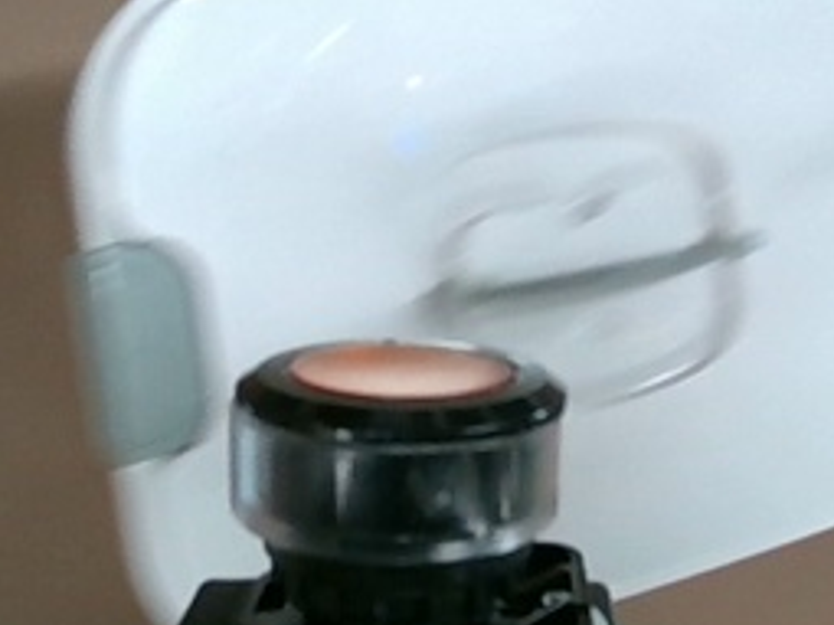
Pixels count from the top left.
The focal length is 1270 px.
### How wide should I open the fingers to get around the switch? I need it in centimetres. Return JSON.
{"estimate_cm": 3.5}

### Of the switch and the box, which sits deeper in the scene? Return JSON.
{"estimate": "box"}

